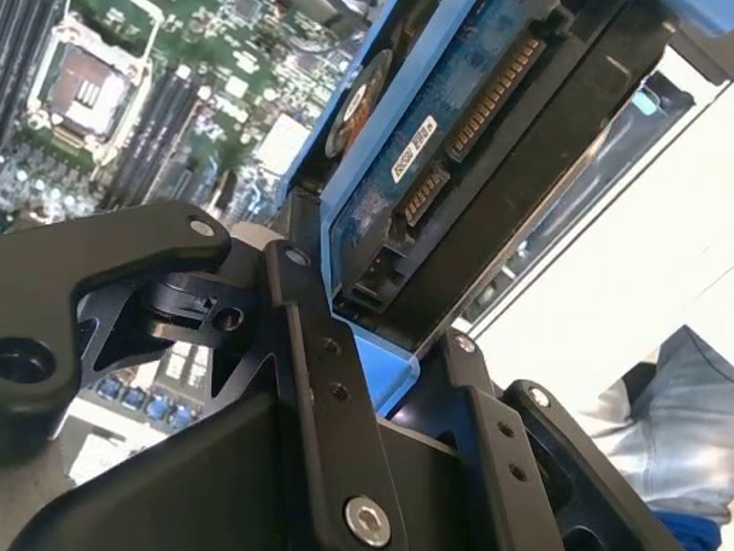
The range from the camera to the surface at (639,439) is 998 millimeters.
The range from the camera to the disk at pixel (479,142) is 106 millimeters.
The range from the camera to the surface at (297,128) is 452 millimeters.
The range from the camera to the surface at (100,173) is 464 millimeters.
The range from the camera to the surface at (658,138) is 323 millimeters.
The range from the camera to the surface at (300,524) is 65 millimeters.
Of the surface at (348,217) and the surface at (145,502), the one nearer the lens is the surface at (145,502).
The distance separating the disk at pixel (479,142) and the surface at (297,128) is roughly 367 millimeters.
